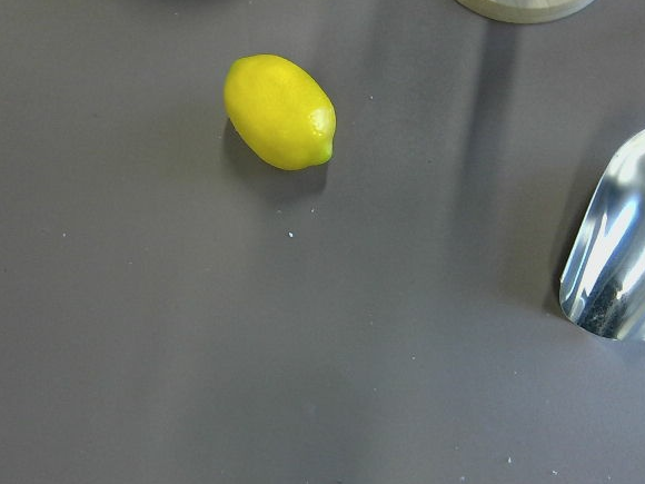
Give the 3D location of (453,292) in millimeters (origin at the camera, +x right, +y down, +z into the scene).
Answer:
(90, 35, 355)

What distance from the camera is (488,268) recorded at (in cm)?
35.7

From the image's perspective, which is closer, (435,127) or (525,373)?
(525,373)

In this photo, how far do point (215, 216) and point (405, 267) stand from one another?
5.58 inches

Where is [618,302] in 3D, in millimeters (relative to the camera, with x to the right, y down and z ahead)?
(190, 39, 330)

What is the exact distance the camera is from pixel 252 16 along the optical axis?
0.403 meters

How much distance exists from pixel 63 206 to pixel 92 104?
8.3 cm

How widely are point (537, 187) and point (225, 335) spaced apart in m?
0.244

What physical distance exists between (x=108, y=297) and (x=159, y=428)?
99mm

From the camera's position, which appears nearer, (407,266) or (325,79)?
(407,266)

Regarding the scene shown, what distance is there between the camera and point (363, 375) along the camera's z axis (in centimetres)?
34.8

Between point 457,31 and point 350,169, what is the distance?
0.136 m

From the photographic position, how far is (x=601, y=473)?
12.94 inches

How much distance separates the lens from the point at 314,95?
0.333 m

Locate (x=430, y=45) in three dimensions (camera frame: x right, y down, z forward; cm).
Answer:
(8.2, -14.9, 39.1)

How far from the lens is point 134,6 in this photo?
411 mm

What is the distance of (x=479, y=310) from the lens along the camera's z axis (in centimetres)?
35.2

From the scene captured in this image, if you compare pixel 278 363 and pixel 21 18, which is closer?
pixel 278 363

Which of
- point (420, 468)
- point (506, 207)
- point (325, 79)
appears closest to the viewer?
point (420, 468)

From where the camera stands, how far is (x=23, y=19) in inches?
16.28

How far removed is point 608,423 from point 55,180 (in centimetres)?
42.4

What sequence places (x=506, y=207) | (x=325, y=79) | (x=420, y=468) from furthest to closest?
(x=325, y=79), (x=506, y=207), (x=420, y=468)

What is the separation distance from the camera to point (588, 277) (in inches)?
13.15
